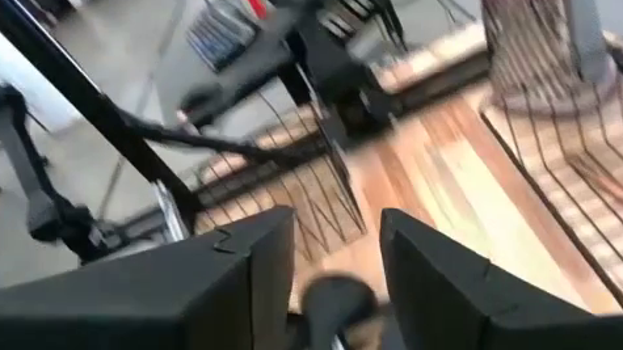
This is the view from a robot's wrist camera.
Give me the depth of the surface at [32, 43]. It's roughly 22.9 in from the lens.
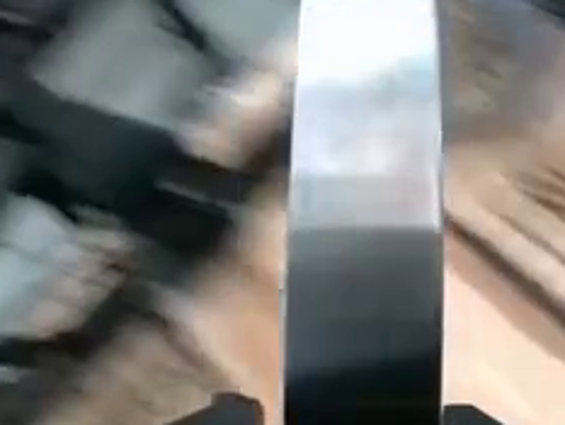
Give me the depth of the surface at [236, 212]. It's roughly 30.5 in from the lens.
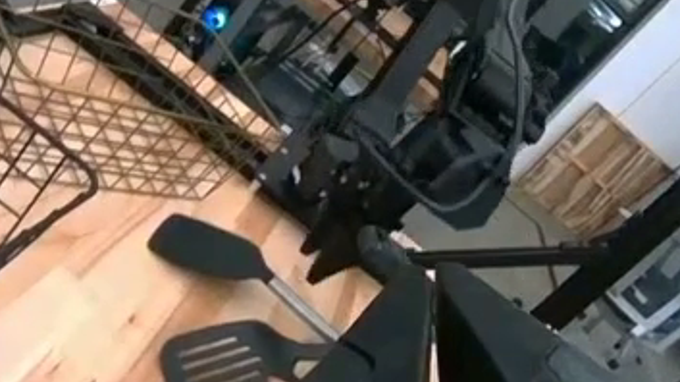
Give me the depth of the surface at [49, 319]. It's roughly 18.8 in from the lens.
